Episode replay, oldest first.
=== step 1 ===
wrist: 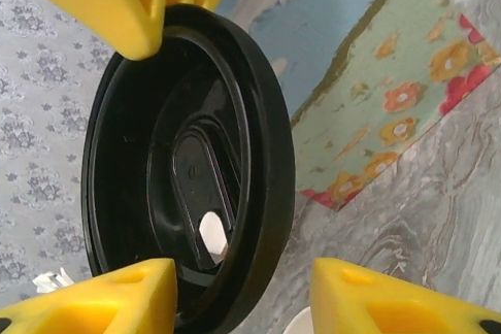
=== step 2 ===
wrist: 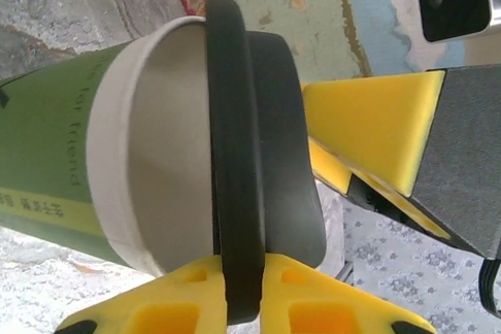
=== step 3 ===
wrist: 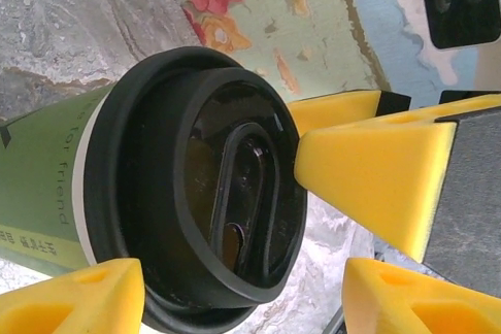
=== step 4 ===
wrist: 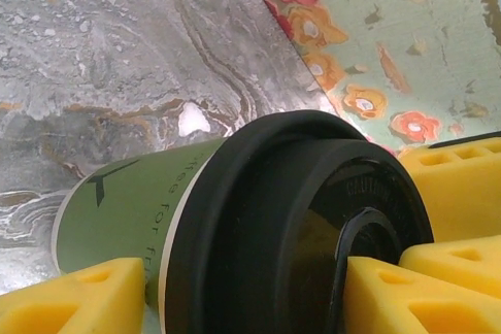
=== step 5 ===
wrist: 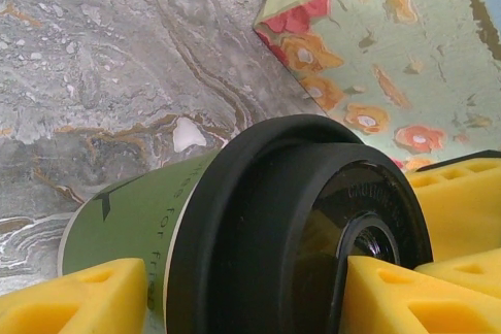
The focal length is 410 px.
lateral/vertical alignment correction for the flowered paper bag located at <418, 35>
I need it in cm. Right by 9.6 centimeters and up by 2.3 centimeters.
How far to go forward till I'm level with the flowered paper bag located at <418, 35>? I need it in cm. Approx. 15.2 centimeters.
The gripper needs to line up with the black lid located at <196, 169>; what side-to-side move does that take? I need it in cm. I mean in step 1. Left by 1.3 centimeters.
